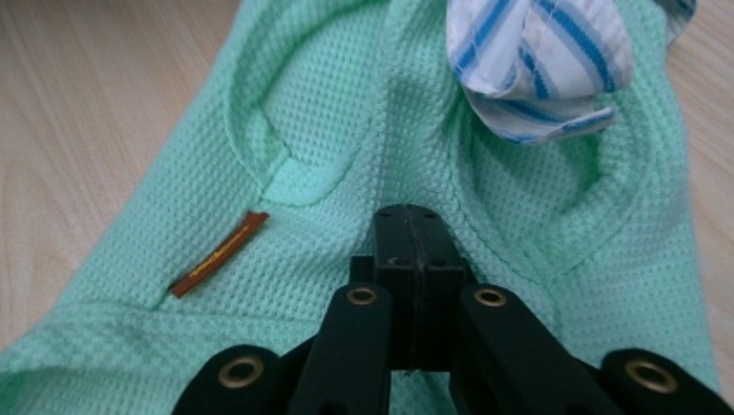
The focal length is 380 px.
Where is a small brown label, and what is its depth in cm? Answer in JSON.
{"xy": [217, 253], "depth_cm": 9.9}
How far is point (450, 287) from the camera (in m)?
0.074
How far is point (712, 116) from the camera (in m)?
0.126
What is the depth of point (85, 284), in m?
0.098
